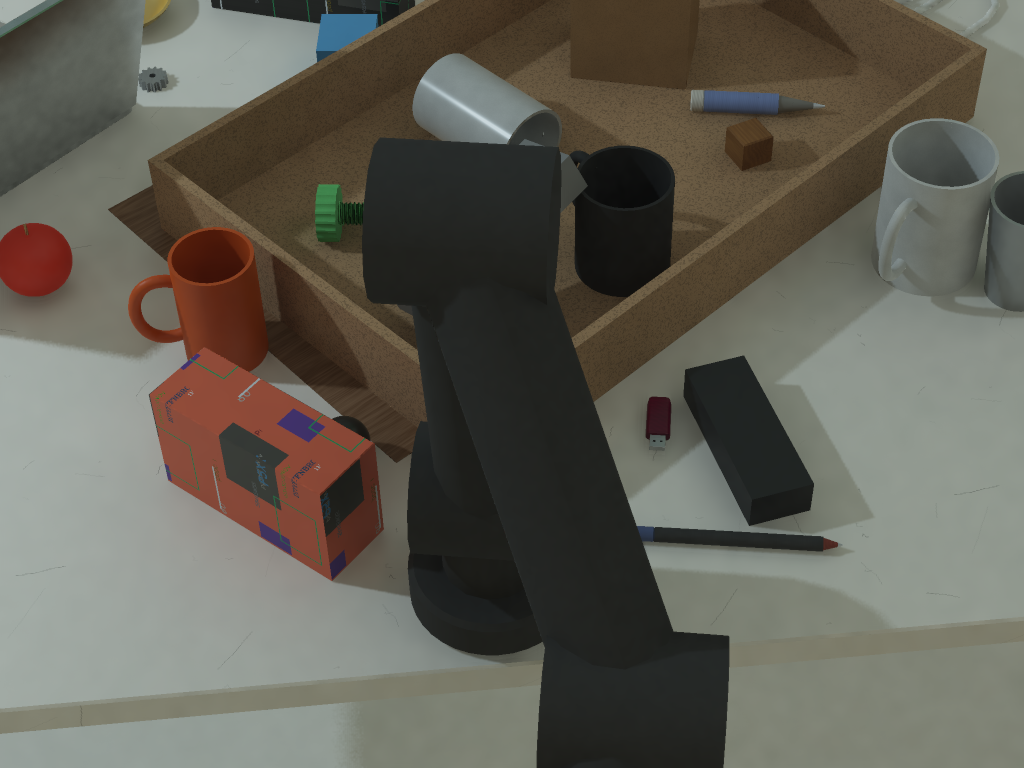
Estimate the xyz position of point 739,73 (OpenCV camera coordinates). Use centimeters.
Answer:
(20.8, -28.4, 176.2)

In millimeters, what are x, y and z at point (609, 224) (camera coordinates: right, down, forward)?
(76, -125, 1510)

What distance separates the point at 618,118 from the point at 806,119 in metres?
0.167

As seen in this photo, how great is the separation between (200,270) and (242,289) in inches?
2.61

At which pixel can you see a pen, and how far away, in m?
[736, 539], 1.384 m

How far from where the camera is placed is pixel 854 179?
1.612 meters

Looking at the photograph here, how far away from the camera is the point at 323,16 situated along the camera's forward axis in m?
1.759

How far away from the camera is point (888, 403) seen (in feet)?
4.871

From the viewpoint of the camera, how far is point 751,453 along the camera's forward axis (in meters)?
1.413

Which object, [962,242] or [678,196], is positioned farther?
[678,196]

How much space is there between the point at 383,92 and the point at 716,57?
310 millimetres

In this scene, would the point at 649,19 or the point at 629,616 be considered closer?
the point at 629,616

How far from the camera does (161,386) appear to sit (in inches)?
54.27

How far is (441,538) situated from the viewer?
1260 mm

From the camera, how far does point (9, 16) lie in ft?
6.066

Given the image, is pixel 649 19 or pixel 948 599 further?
pixel 649 19

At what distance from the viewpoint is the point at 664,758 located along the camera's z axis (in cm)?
100.2

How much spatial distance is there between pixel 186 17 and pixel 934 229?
0.758 metres
